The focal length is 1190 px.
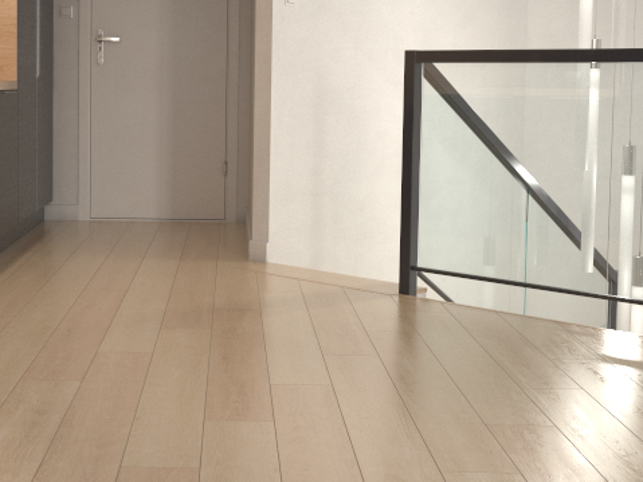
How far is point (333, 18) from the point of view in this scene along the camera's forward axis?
590 centimetres

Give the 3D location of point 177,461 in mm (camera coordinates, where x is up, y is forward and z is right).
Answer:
(-503, 2744, -330)

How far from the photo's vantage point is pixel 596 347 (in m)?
4.09

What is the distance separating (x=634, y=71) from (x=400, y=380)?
1499 millimetres

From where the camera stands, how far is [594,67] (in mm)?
4348

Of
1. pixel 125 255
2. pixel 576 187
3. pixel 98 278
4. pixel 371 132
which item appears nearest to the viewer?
pixel 576 187

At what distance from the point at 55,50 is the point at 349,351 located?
12.8 feet

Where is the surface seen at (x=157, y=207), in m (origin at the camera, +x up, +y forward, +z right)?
(0.20, 7.24, -1.00)

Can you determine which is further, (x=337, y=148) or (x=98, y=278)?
(x=337, y=148)

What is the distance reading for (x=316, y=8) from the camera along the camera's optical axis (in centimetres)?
580

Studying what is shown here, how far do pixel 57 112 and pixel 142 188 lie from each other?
27.6 inches

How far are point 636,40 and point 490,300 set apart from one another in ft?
8.66

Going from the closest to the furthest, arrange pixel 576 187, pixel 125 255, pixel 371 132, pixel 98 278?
pixel 576 187
pixel 98 278
pixel 125 255
pixel 371 132

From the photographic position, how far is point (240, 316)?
14.5 ft

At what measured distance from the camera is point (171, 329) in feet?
13.6

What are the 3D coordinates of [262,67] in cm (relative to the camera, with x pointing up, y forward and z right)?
(83, 564, -28)

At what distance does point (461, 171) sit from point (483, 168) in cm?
11

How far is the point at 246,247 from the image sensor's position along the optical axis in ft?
20.4

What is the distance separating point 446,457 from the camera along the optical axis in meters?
2.85

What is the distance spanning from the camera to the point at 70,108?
7126mm

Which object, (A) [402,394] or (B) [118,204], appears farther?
(B) [118,204]

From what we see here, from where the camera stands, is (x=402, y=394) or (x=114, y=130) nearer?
(x=402, y=394)

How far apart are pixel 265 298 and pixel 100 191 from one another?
107 inches
